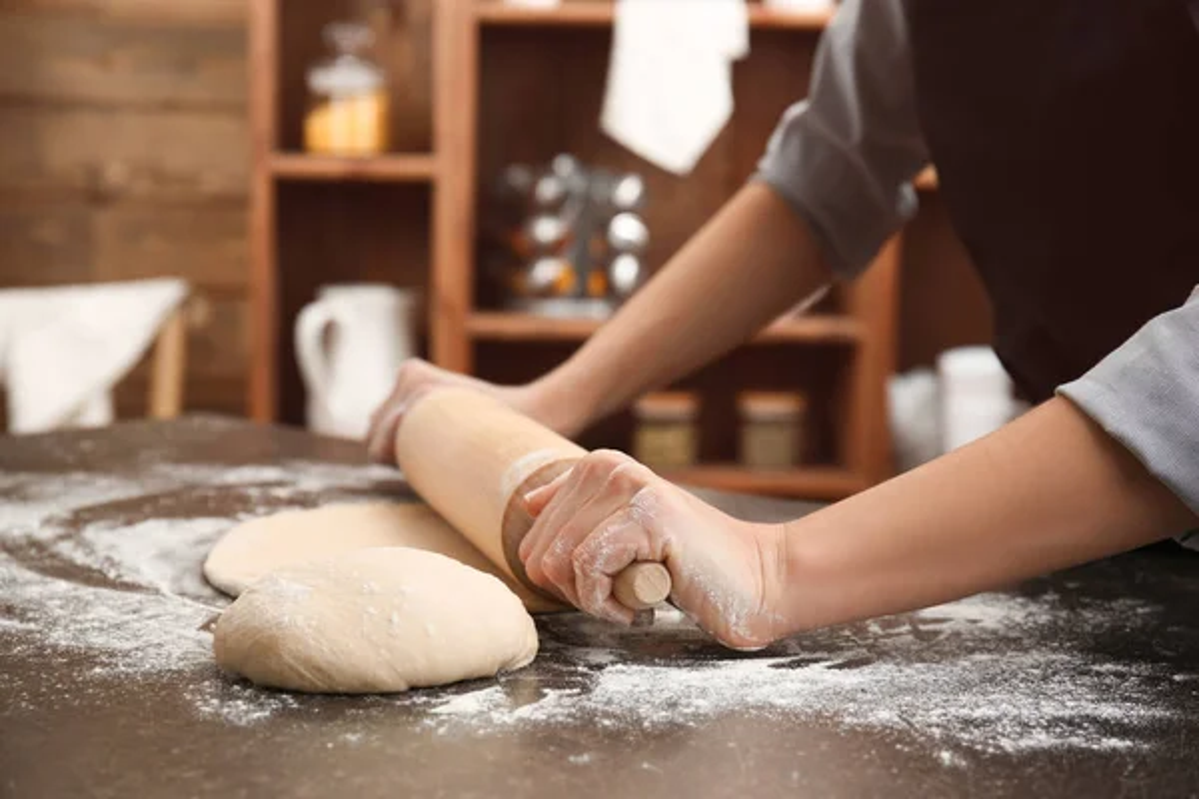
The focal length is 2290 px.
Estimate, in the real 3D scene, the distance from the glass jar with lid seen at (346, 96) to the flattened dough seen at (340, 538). Roughly 4.1 feet
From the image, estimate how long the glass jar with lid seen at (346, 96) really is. Roughly 0.5 feet
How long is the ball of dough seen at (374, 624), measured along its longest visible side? Roughly 0.6 feet
